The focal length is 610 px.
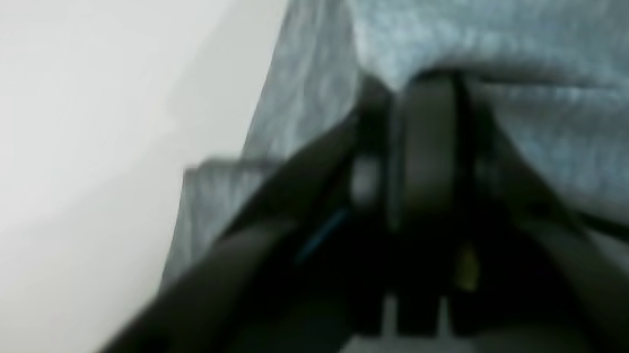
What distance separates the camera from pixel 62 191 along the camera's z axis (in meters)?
0.163

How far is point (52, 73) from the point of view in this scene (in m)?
0.159

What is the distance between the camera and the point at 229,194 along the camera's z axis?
6.22 inches

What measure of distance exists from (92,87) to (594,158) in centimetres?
12.3

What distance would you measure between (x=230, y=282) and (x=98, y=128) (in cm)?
9.8

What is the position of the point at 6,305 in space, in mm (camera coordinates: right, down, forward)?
(-73, 31, 165)

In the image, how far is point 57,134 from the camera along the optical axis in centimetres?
16.1

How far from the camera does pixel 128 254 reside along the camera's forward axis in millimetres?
166

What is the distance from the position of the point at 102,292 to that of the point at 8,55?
0.061 m

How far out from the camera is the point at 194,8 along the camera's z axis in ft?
0.523

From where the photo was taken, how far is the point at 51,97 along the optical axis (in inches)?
6.29

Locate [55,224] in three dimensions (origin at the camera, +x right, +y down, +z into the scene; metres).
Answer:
(-0.061, 0.011, 0.164)

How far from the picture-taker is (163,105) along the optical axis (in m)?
0.162

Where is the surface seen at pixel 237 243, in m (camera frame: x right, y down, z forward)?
(-0.009, 0.009, 0.083)

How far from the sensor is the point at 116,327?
0.169m
